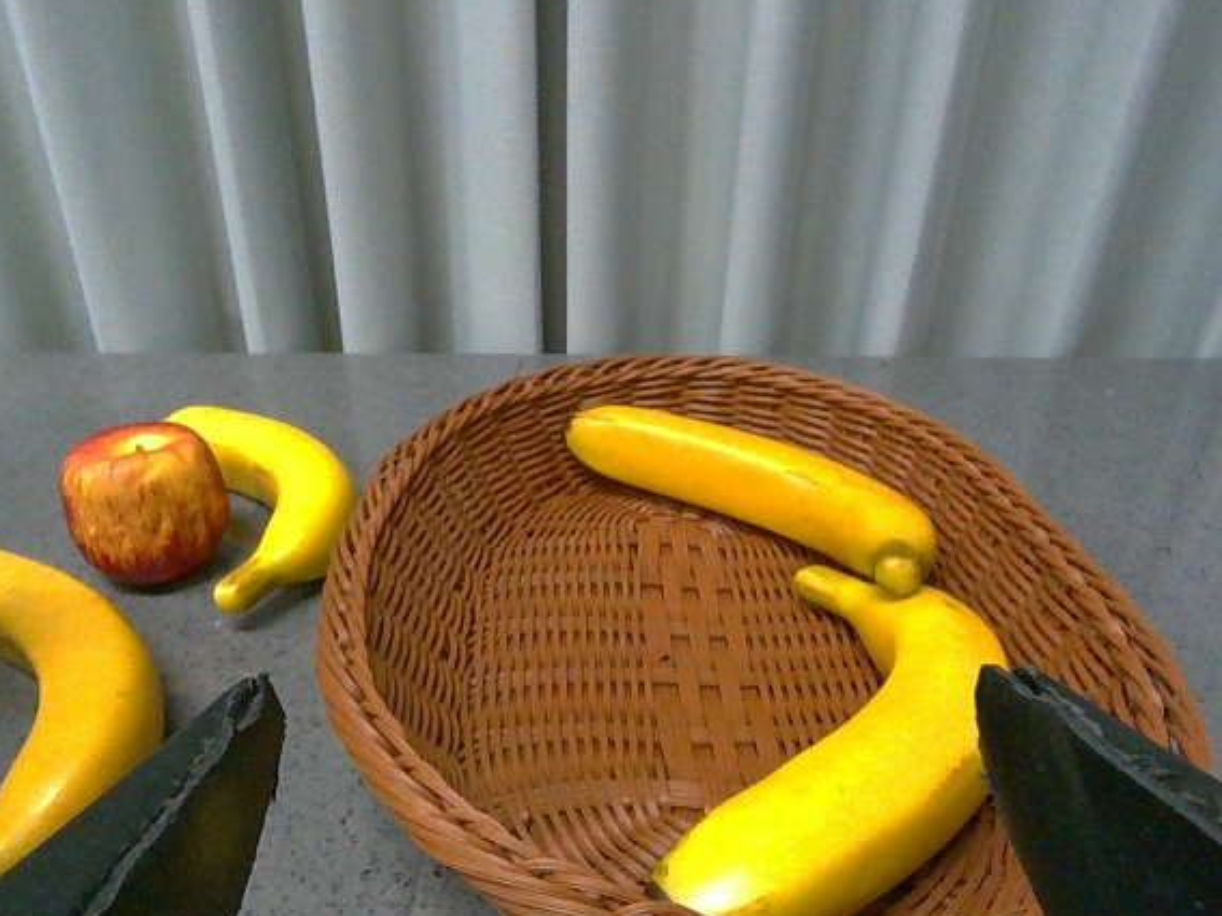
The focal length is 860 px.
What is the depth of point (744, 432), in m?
0.407
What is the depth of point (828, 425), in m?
0.413
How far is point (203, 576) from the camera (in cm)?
39.8
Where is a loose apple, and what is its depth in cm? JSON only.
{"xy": [145, 501], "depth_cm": 36.6}
